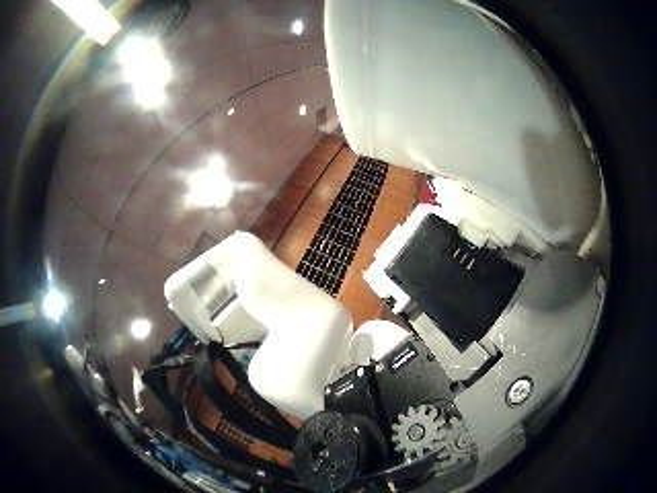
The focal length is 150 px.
lens-to-spot at (235, 342) distance - 20.6 centimetres
camera-to-spot at (311, 350) distance - 13.7 centimetres
camera-to-spot at (337, 216) distance - 322.0 centimetres
distant one of the spot at (206, 255), the spot at (304, 348) - The spot at (206, 255)
